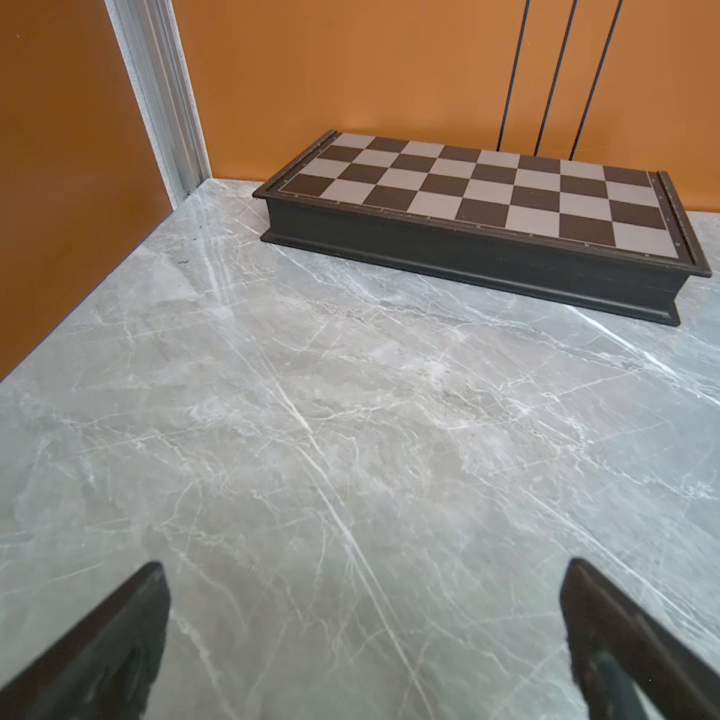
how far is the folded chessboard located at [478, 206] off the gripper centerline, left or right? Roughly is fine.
84mm right
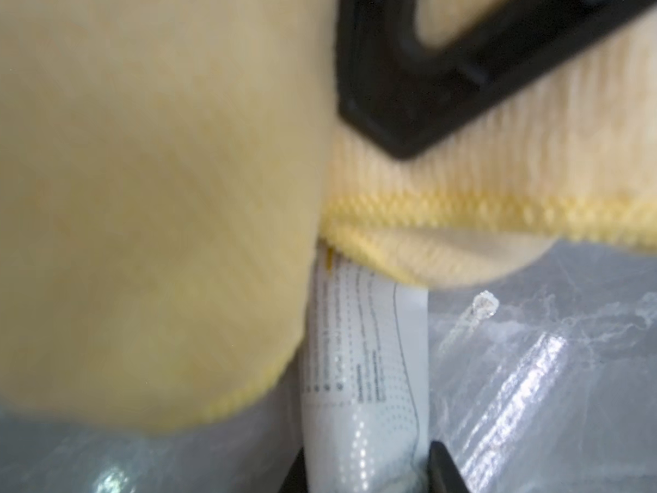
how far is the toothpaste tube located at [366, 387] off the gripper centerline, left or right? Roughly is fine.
2mm left
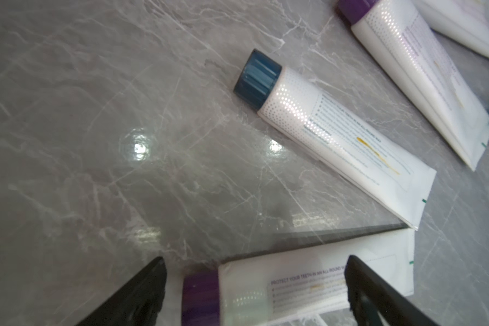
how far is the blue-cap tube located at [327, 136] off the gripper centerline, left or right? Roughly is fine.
41mm right
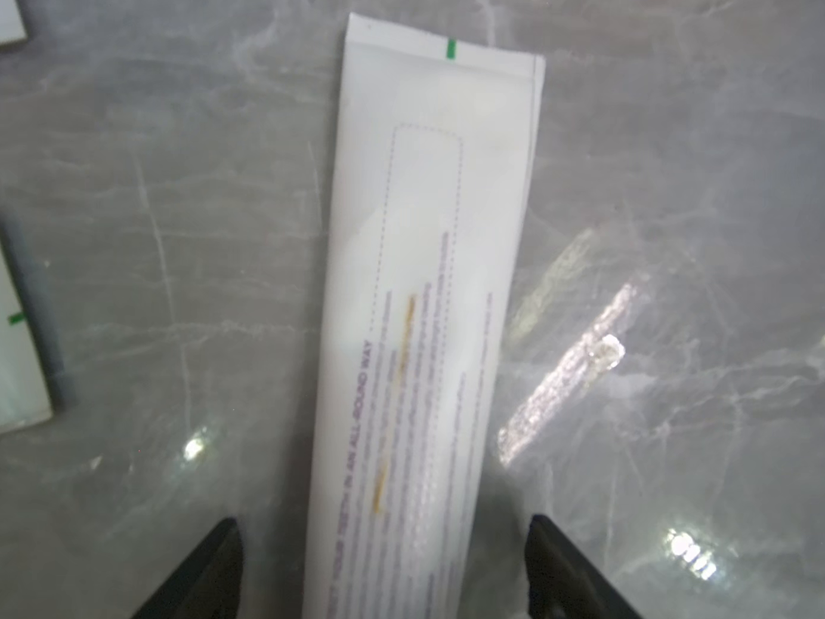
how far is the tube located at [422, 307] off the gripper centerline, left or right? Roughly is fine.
8mm right
